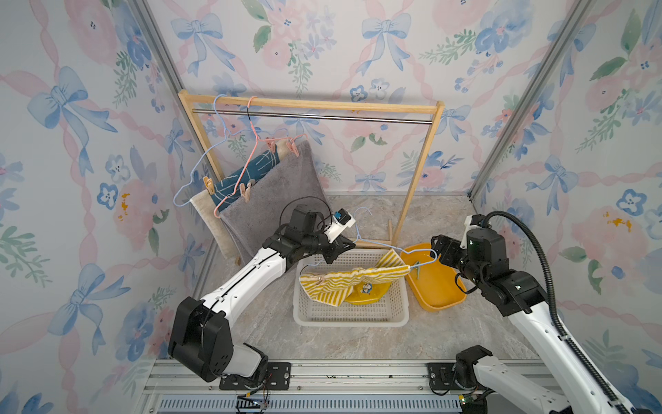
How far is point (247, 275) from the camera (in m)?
0.505
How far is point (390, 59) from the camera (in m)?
0.832
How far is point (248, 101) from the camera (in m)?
0.593
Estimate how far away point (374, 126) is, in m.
1.016
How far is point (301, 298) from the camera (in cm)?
84.0
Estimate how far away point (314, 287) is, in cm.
79.3
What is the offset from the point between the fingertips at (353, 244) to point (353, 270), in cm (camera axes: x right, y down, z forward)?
-0.3, 6.7, -4.9
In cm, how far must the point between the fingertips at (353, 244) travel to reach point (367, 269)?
9.4
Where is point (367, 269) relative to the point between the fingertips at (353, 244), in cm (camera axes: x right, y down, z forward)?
3.5, 6.4, -6.4
